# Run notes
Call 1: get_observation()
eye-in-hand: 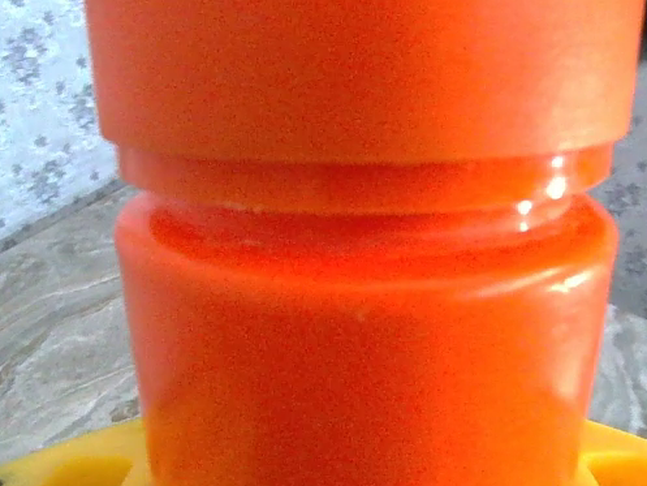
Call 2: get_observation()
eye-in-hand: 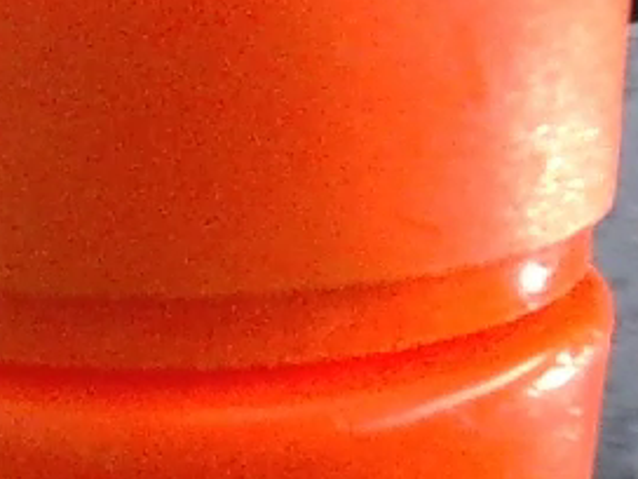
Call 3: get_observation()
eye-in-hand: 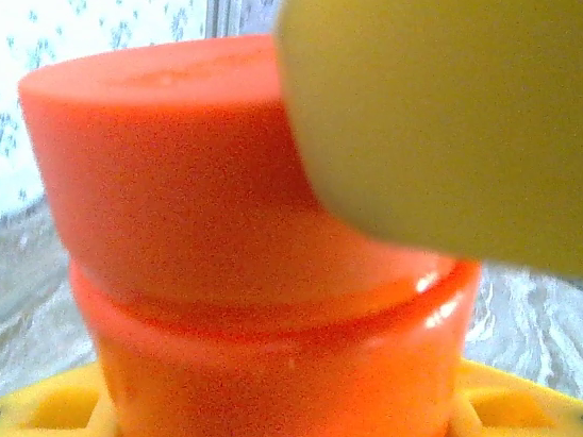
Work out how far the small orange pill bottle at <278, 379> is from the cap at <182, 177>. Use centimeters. 2.4
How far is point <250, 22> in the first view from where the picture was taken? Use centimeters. 4.0
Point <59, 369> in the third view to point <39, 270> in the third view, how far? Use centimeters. 12.3
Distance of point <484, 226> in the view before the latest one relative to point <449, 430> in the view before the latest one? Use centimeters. 1.0
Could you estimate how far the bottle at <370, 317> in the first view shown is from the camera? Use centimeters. 4.4
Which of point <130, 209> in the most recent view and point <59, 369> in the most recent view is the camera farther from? point <59, 369> in the most recent view
